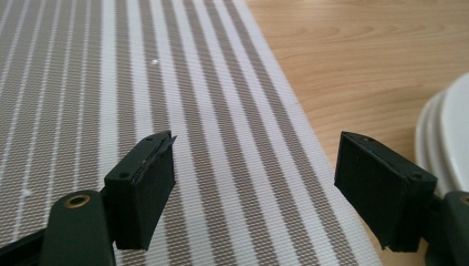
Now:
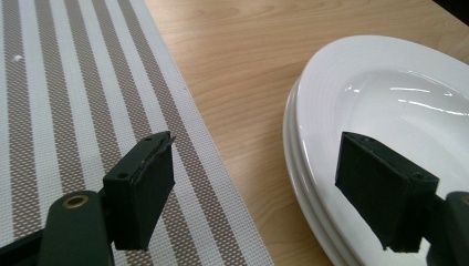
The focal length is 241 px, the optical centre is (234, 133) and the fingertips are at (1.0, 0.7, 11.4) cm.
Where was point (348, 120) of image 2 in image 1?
out of view
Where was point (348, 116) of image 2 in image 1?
out of view
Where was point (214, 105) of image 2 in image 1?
[324, 123]
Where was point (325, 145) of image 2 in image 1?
out of view
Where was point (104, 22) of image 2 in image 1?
[218, 31]
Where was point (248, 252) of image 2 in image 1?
out of view
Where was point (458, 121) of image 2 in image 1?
out of view
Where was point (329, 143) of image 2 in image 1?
out of view
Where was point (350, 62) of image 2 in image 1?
out of view
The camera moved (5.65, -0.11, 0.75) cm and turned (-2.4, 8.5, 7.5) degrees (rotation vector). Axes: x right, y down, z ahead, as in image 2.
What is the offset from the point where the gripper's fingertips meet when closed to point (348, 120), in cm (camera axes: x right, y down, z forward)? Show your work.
In image 1: out of view, so can't triangulate
Depth by eye ≈ 17.3 cm
Right of the camera = (x − centre x) × depth / focal length = (348 − 234) × 17.3 / 241 = 8.2 cm
Down from the camera = (y − centre y) × depth / focal length = (120 − 133) × 17.3 / 241 = -0.9 cm
Offset = (right, down, depth) − fingertips = (8.2, -0.9, 17.3) − (1.0, 0.7, 11.4) = (7.2, -1.6, 5.9) cm
Is that point where the fingertips would close? no
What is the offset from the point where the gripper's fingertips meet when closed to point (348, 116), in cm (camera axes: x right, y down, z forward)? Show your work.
In image 1: out of view, so can't triangulate
Depth by eye ≈ 17.3 cm
Right of the camera = (x − centre x) × depth / focal length = (348 − 234) × 17.3 / 241 = 8.2 cm
Down from the camera = (y − centre y) × depth / focal length = (116 − 133) × 17.3 / 241 = -1.2 cm
Offset = (right, down, depth) − fingertips = (8.2, -1.2, 17.3) − (1.0, 0.7, 11.4) = (7.2, -1.9, 5.9) cm
Is that point where the fingertips would close? no
